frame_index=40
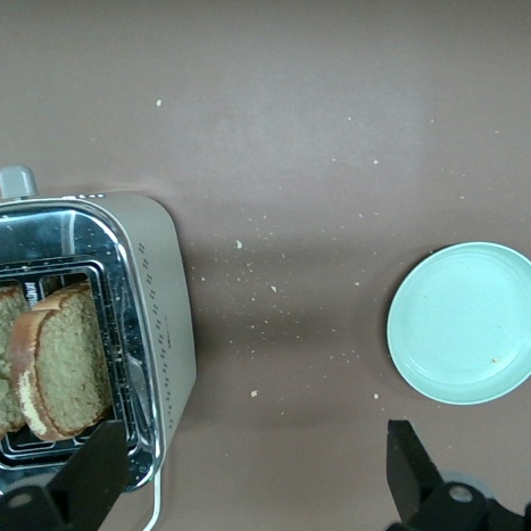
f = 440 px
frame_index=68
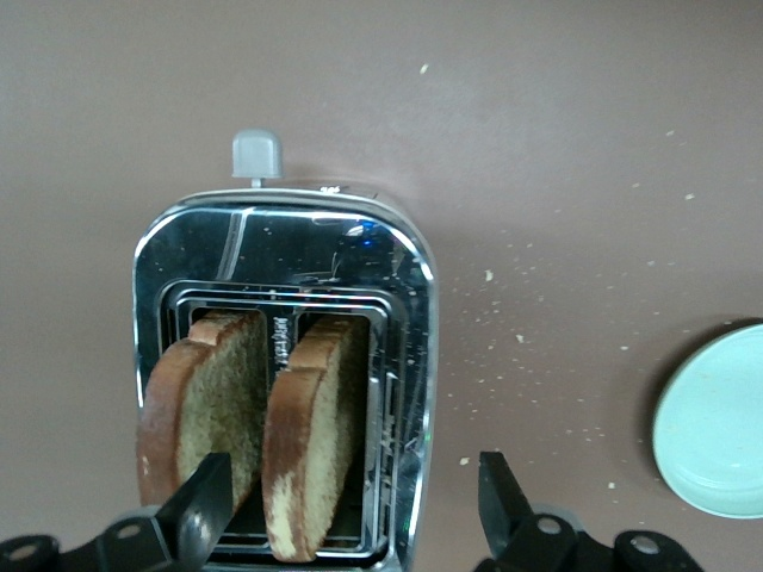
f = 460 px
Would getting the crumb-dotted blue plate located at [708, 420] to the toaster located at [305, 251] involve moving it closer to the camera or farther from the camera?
Closer.
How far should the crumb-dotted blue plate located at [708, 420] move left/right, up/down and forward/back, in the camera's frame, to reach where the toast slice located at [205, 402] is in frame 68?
0.39 m to the left / 0.07 m up / 0.23 m back.
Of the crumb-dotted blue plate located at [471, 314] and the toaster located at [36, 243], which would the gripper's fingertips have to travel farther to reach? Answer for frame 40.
The crumb-dotted blue plate.
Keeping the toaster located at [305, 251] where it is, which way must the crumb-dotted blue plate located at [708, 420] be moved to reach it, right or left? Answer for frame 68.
Left.
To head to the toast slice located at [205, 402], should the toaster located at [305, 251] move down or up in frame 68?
Down.
